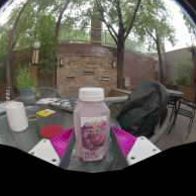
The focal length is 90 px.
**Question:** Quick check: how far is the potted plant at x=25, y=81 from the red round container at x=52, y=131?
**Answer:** approximately 49.6 centimeters

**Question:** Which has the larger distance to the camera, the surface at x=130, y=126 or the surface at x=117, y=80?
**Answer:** the surface at x=117, y=80

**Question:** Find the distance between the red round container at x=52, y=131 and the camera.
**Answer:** approximately 26.1 centimeters

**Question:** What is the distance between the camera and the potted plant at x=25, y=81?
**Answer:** approximately 48.1 centimeters

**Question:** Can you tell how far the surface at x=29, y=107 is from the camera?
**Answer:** approximately 44.8 centimeters

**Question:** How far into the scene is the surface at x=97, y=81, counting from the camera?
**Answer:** approximately 340.2 centimeters

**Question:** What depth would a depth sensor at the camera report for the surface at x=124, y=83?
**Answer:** approximately 369.7 centimeters

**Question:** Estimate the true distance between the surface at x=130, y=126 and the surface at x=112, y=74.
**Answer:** approximately 333.4 centimeters

